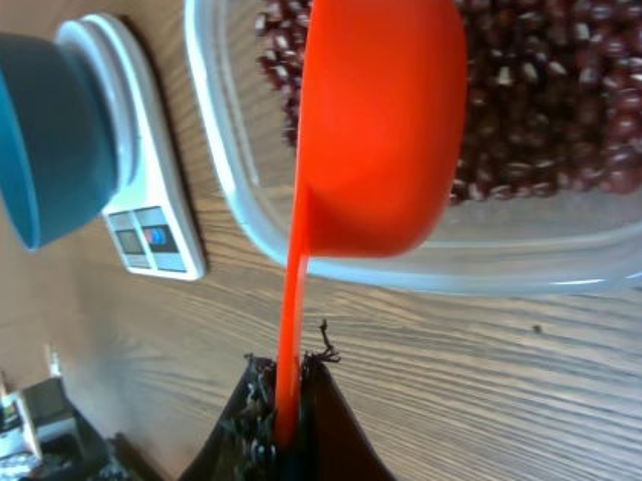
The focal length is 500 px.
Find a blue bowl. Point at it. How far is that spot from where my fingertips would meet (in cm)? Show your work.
Where the fingertips would meet: pixel (298, 386), depth ~ 9.5 cm
Blue bowl: pixel (37, 101), depth ~ 31.5 cm
Ahead = object depth - fingertip depth = 31.5 - 9.5 = 22.0 cm
Right of the fingertips ~ -16.7 cm
Down from the fingertips ~ -10.0 cm
Distance = sqrt(ahead**2 + right**2 + down**2) = sqrt(22.0**2 + (-16.7)**2 + (-10.0)**2) = 29.4 cm
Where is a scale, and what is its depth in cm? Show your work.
Pixel: (145, 211)
Opposite edges: (91, 14), (165, 277)
Apparent size = sqrt((165 - 91)**2 + (277 - 14)**2) = 273 px
True size ~ 21.6 cm
Distance from the camera = focal length * true size / apparent size = 500 * 21.6 / 273 = 39.6 cm
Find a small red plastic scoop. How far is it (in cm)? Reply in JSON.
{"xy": [384, 86], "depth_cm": 9.2}
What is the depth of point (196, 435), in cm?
49.9
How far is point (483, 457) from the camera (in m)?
0.216
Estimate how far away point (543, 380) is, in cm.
18.5
